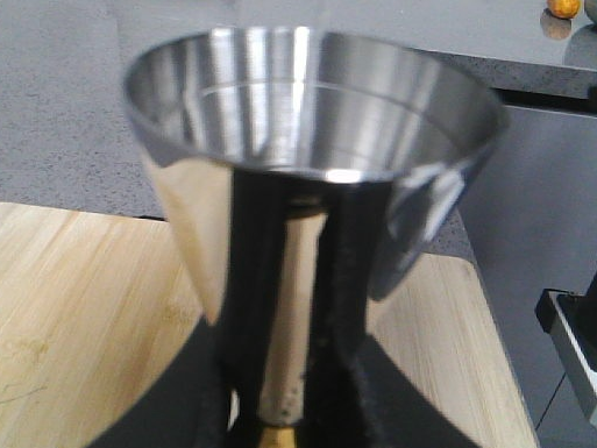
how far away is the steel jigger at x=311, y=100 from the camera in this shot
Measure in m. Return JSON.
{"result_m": 0.124}

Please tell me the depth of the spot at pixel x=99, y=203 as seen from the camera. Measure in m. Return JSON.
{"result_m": 0.369}

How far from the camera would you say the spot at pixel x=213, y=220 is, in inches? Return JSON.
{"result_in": 2.7}

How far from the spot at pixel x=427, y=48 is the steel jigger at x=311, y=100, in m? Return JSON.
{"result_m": 0.681}

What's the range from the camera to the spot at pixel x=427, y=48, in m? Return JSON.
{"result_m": 0.750}

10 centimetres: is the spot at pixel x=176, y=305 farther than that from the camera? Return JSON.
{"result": true}

